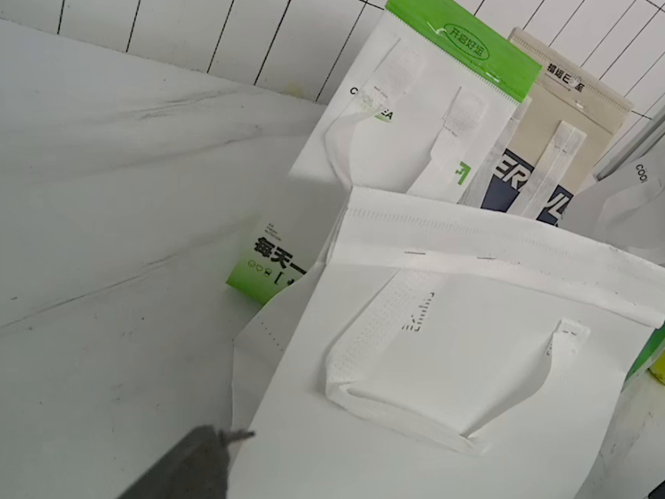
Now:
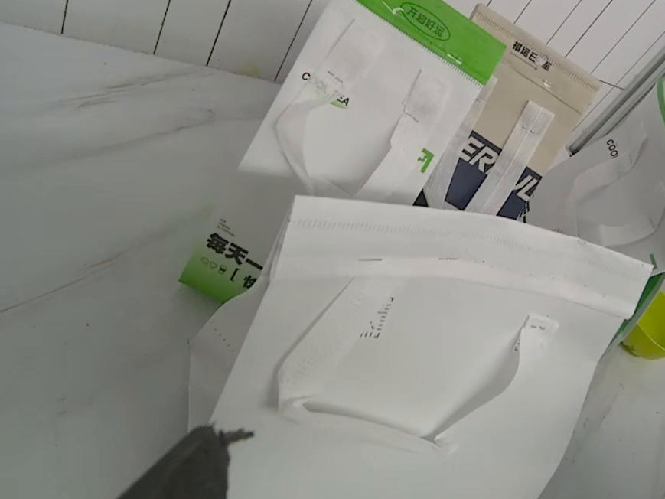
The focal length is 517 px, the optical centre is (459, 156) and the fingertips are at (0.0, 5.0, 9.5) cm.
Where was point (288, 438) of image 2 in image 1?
[331, 426]
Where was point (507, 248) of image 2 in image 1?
[543, 251]
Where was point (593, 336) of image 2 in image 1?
[623, 345]
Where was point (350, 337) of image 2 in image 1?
[393, 329]
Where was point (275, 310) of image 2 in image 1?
[327, 296]
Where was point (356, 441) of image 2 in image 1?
[395, 433]
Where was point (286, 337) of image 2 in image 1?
[336, 324]
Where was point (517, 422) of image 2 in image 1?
[548, 425]
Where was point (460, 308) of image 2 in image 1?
[495, 308]
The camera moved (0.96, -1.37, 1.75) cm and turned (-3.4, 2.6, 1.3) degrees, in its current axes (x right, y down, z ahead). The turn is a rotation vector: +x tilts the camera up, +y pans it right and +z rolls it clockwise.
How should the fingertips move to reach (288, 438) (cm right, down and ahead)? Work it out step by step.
Same point in image 1: (331, 426)
Lens distortion: small
Without the rotation = (331, 426) rotated by (3.4, -2.6, -1.3) degrees = (316, 394)
Shift in y = 394 - 438 = -44 px
Pixels from centre = 394 - 156 = 238 px
Depth = (focal length * move down - pixels from centre * move ahead) / shift = (517 * (-1.37) - 238 * 1.75) / (-44) = (-708.29 - 416.5) / (-44) = -1124.79 / (-44) = 25.6 cm
Right of the camera ≈ -8.5 cm
Down from the camera ≈ 13.2 cm
From the fingertips = (right, down, depth) - fingertips = (-8.5, 13.2, 25.6) - (0.0, 5.0, 9.5) = (-8.5, 8.2, 16.1) cm
Between the fingers? no
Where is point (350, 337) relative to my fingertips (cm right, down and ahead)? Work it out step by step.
Same point in image 1: (393, 329)
Lens distortion: small
Without the rotation = (393, 329) rotated by (3.4, -2.6, -1.3) degrees = (374, 298)
Shift in y = 298 - 337 = -39 px
Pixels from centre = 298 - 156 = 142 px
Depth = (focal length * move down - pixels from centre * move ahead) / shift = (517 * (-1.37) - 142 * 1.75) / (-39) = (-708.29 - 248.5) / (-39) = -956.79 / (-39) = 24.5 cm
Right of the camera ≈ -5.2 cm
Down from the camera ≈ 8.1 cm
From the fingertips = (right, down, depth) - fingertips = (-5.2, 8.1, 24.5) - (0.0, 5.0, 9.5) = (-5.2, 3.1, 15.0) cm
Between the fingers? no
